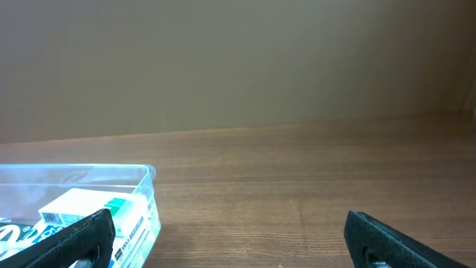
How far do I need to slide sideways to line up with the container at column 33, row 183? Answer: Left: 11.3in.
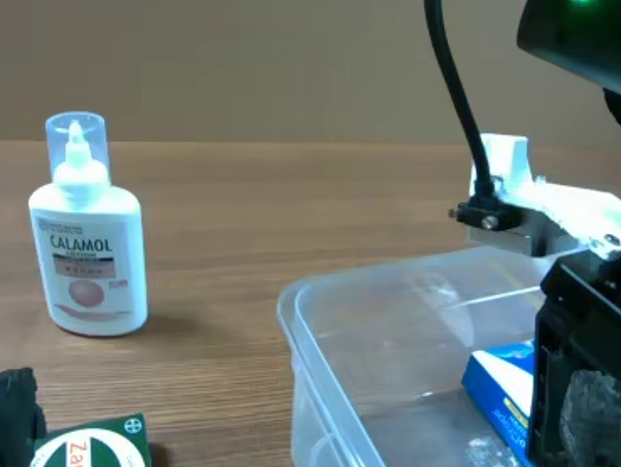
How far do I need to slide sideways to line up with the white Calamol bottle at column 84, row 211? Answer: Left: 4.6in.
